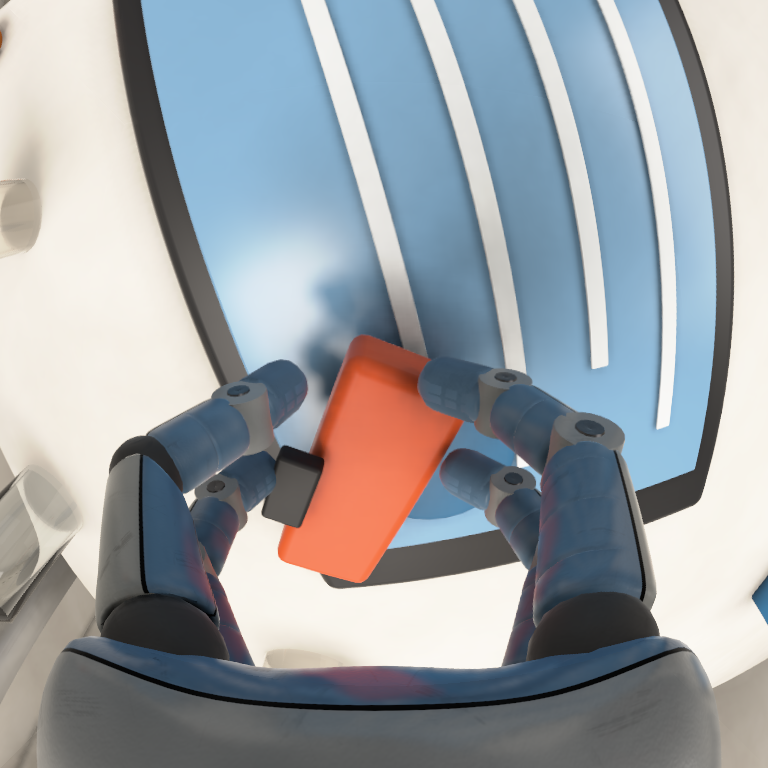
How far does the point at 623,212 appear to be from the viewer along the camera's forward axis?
14.2cm

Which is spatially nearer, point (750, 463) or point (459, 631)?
point (750, 463)

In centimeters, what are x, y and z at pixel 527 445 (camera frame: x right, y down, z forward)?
(3.5, 1.5, 8.8)

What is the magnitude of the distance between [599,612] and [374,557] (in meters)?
0.149

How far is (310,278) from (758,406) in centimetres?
34.7

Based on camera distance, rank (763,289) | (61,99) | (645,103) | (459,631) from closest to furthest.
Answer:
1. (645,103)
2. (61,99)
3. (763,289)
4. (459,631)

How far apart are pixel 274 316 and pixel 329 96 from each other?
0.339ft

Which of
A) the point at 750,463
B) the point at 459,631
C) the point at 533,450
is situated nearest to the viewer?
the point at 533,450

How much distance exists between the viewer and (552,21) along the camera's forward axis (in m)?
0.105

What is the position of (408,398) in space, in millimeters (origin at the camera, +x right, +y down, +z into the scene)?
(9, 5, 135)

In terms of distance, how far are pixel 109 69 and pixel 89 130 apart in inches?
1.63

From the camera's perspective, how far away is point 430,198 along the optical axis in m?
0.147

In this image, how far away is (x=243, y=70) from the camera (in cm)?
12.3

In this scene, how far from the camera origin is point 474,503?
12.8 centimetres

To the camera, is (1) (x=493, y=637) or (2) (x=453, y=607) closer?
(2) (x=453, y=607)

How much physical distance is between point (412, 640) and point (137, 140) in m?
0.464

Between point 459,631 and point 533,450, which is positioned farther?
point 459,631

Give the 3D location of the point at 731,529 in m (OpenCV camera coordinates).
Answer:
(0.368, 0.154, 0.267)

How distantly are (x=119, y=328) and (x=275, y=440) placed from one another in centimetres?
13.0

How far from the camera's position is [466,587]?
0.959 feet

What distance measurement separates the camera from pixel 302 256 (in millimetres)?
160

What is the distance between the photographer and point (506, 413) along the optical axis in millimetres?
96

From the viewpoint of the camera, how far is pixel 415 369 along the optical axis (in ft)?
0.466
